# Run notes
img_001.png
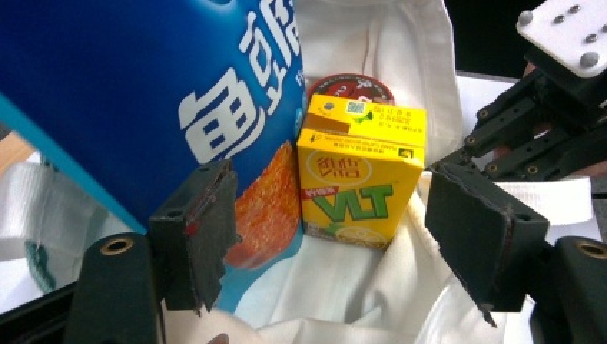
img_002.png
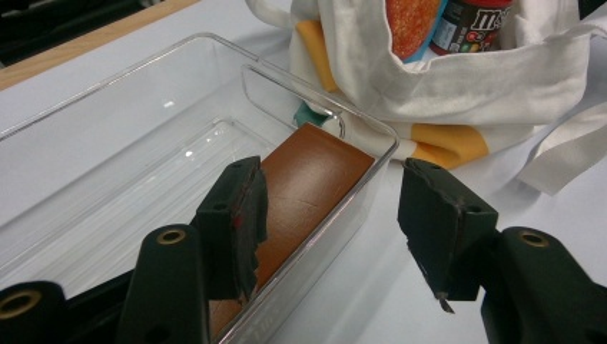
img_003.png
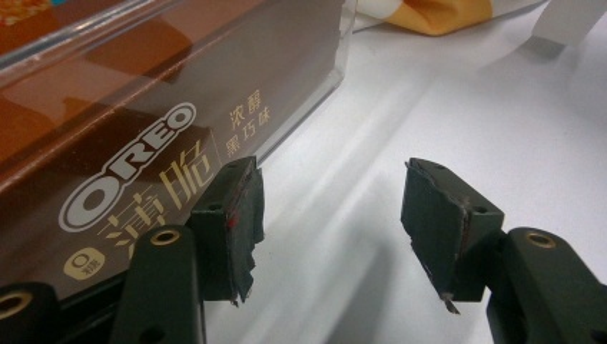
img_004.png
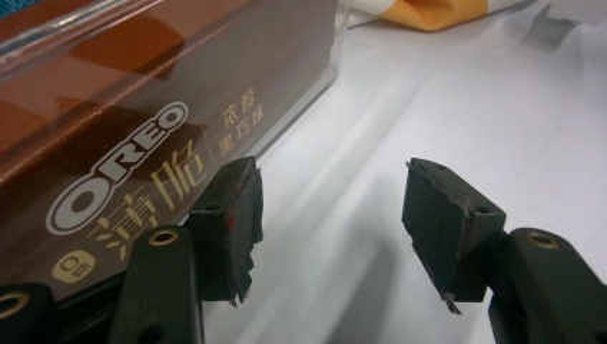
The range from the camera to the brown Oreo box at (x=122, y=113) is 6.9 cm.
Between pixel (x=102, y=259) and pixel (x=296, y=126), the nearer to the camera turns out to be pixel (x=102, y=259).
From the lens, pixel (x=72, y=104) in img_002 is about 17.0 cm away.
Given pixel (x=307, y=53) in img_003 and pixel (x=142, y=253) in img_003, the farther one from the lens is pixel (x=307, y=53) in img_003.
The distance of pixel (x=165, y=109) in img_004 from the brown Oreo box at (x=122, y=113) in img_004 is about 1.1 cm.
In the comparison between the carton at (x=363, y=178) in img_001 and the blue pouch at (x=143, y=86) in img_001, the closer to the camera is the blue pouch.
